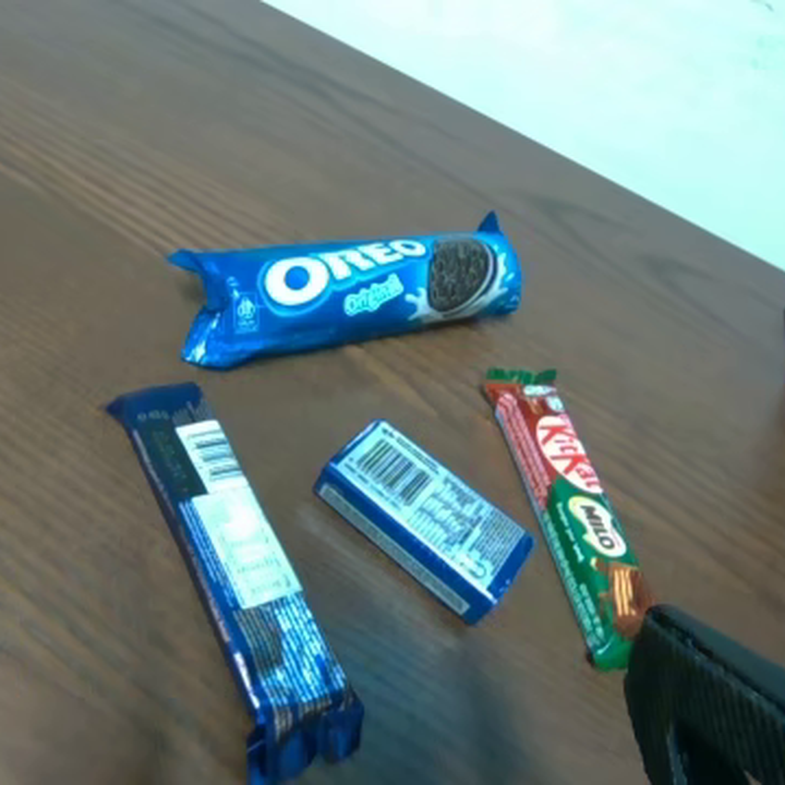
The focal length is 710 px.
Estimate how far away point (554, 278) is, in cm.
43.8
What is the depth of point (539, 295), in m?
0.419
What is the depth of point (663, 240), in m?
0.521
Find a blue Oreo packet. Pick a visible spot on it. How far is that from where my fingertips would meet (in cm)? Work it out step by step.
Where the fingertips would meet: pixel (294, 644), depth ≈ 9.5 cm
Blue Oreo packet: pixel (317, 295), depth ≈ 30.0 cm
Forward = object depth − fingertip depth = 30.0 − 9.5 = 20.5 cm
Right of the fingertips ≈ 0.8 cm
Down from the fingertips ≈ -7.5 cm
Distance = √(forward² + right² + down²) = √(20.5² + 0.8² + (-7.5)²) = 21.8 cm
